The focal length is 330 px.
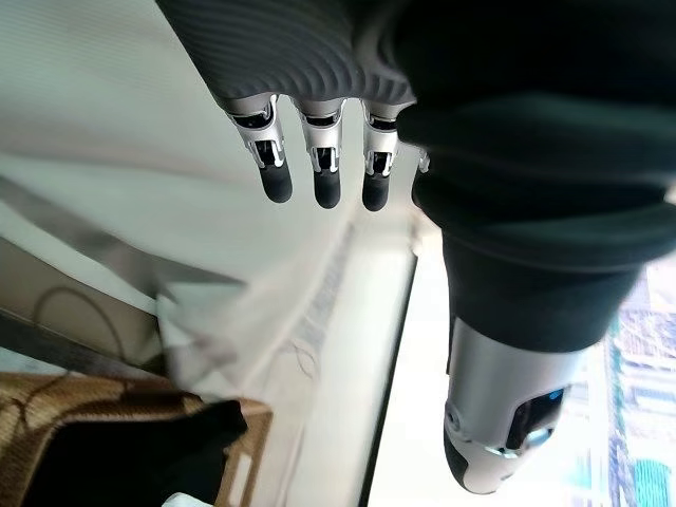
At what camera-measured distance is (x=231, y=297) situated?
290mm

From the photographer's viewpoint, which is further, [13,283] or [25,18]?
[13,283]

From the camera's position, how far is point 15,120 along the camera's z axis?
161 millimetres

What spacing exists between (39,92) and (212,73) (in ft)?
0.49

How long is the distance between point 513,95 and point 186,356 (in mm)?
391

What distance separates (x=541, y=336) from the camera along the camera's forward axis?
81 mm

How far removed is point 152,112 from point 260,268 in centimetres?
13.7

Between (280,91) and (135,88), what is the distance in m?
0.14

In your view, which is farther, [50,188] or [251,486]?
[251,486]

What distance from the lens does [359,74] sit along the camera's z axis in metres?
0.07

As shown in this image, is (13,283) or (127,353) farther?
(127,353)

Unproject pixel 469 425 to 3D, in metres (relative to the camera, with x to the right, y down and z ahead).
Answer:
(0.047, 0.058, 0.124)

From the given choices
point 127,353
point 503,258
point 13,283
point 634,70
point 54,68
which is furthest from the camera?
point 127,353

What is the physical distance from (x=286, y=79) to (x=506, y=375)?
9.9cm

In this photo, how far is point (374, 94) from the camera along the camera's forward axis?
74 millimetres

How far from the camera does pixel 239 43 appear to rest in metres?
0.07

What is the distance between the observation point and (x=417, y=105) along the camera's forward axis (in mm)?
62

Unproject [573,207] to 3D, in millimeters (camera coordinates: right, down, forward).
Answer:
(39, -11, 55)

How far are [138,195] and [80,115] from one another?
5.1 cm

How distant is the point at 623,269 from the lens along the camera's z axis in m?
0.06

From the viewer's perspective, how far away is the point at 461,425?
129 mm

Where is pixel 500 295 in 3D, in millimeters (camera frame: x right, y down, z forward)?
(38, 6, 79)

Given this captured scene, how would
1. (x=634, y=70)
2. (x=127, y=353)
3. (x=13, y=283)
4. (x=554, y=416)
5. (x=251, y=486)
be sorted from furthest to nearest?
1. (x=251, y=486)
2. (x=127, y=353)
3. (x=13, y=283)
4. (x=554, y=416)
5. (x=634, y=70)
